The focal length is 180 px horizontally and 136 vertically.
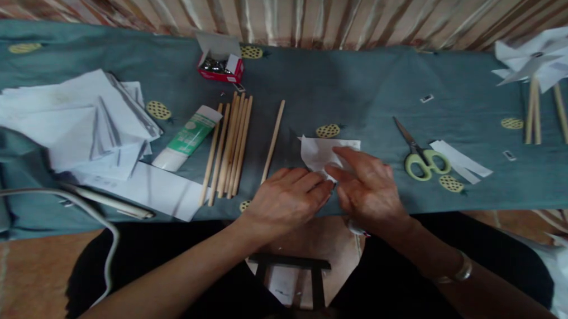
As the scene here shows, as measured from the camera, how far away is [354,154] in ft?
0.710

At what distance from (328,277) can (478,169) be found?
676 millimetres

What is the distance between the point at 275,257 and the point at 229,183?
0.581 m

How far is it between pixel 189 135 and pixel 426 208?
1.160ft

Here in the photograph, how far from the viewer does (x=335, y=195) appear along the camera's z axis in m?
0.246

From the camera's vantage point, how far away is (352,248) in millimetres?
633

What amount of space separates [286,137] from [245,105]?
0.284 feet

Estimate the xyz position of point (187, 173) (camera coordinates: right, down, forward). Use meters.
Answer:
(-0.130, 0.026, 0.245)

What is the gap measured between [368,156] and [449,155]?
16.6 cm

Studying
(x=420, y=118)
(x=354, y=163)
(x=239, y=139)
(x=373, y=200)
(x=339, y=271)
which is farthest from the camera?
(x=339, y=271)

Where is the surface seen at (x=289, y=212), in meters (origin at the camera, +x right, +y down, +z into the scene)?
(0.005, 0.070, 0.173)

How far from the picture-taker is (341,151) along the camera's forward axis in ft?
0.750

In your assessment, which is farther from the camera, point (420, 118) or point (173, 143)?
point (420, 118)

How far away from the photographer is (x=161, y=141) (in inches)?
10.03

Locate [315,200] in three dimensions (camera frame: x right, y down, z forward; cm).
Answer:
(3.3, 5.6, 17.8)

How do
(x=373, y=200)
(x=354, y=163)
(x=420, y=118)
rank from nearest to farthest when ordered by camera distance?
(x=373, y=200), (x=354, y=163), (x=420, y=118)

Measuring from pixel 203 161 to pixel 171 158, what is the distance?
37 mm

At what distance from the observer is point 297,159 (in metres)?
0.260

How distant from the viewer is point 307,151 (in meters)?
0.246

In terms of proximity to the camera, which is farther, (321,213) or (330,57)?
(330,57)

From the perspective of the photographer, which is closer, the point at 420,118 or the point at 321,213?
the point at 321,213

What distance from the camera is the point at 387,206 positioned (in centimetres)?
18.9

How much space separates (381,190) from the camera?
0.189 metres
